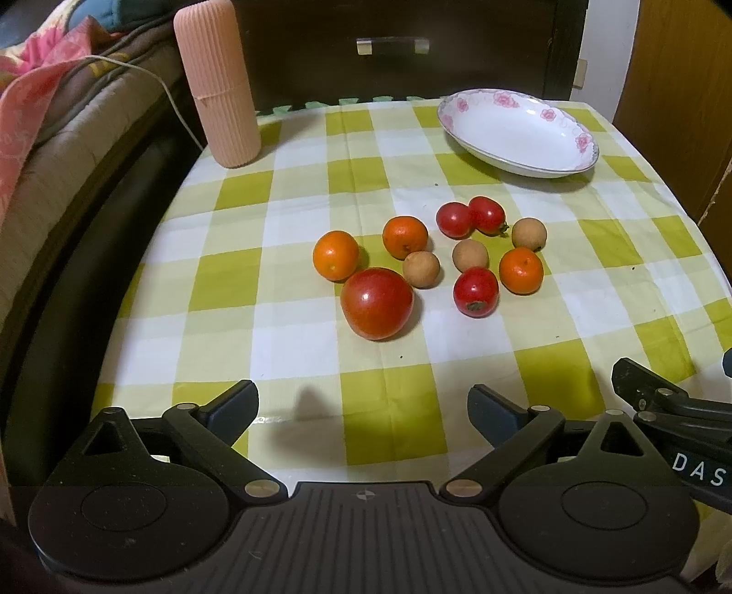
Comparing the spot at (89,397) with the spot at (319,35), the nearer to the camera is the spot at (89,397).
From the spot at (485,283) to the spot at (319,167) it is 208 millimeters.
A string stretched from the spot at (353,289) to the spot at (89,397) would measure 214 millimeters.
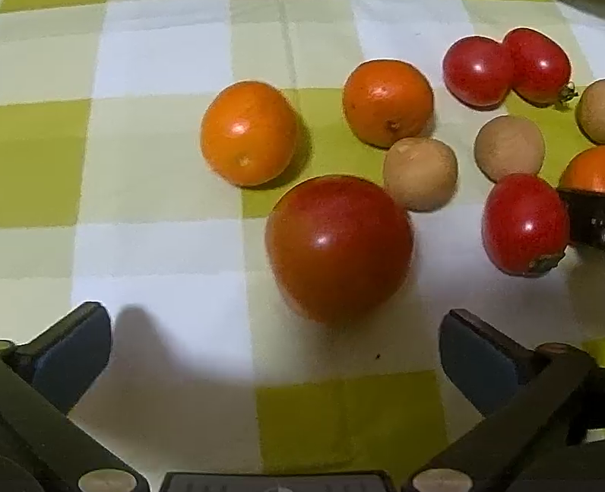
From the spot at (590,43) to the spot at (561,195) it is 112 millimeters.
A string stretched from the spot at (399,184) to the spot at (330,217) would measure 46 millimeters.
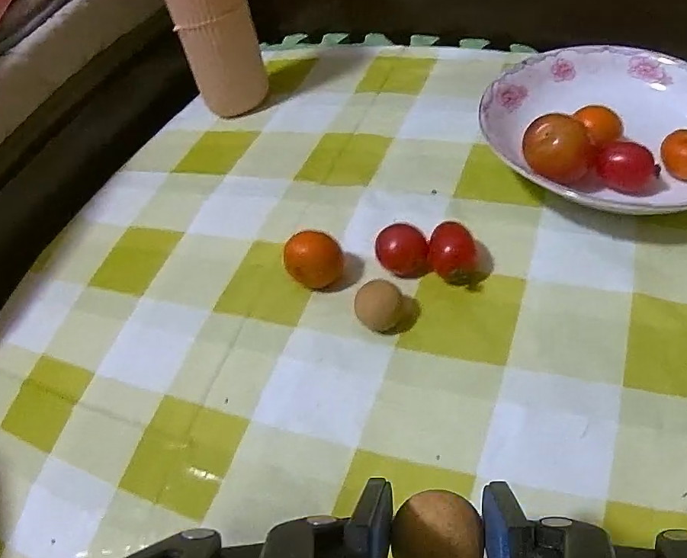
From the spot at (472,290) to the spot at (504,290) it is 17 millimeters.
A string stretched from the spot at (1,283) to the spot at (286,276) would measure 240 millimeters.
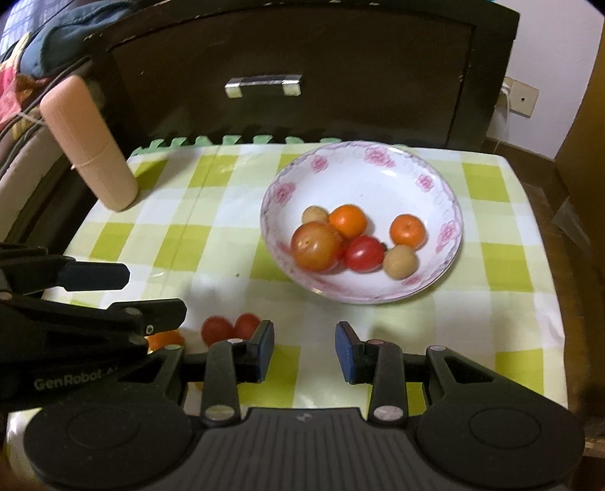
From the spot at (194,394) to the spot at (289,215) it is 181 millimeters.
A string stretched from the spot at (213,285) to the spot at (111,77) would measure 358 millimeters.
